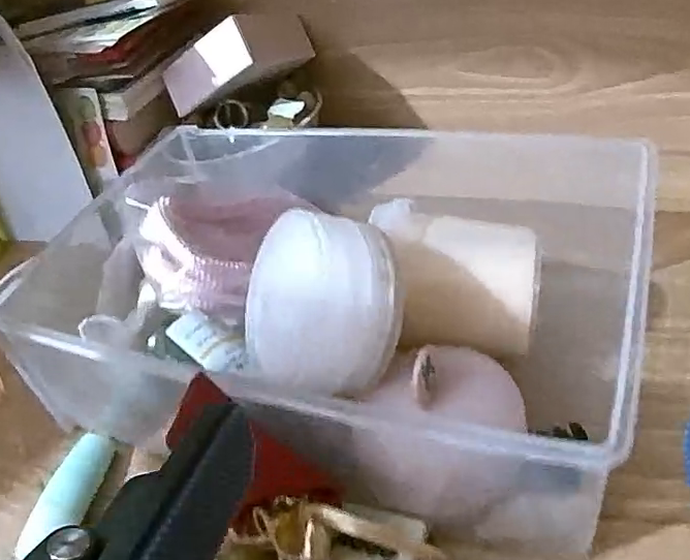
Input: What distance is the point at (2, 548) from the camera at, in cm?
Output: Looking through the camera, the point at (2, 548) is about 24.8cm away.
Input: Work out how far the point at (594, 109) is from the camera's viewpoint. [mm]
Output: The camera sees the point at (594, 109) at a depth of 364mm.
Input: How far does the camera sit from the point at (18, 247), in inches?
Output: The point at (18, 247) appears at a camera distance of 18.3in.
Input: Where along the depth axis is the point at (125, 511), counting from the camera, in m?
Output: The point at (125, 511) appears at a camera distance of 0.081m.
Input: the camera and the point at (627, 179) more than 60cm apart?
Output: nope
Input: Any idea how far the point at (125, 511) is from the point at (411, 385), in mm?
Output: The segment joining the point at (125, 511) and the point at (411, 385) has a length of 130mm.
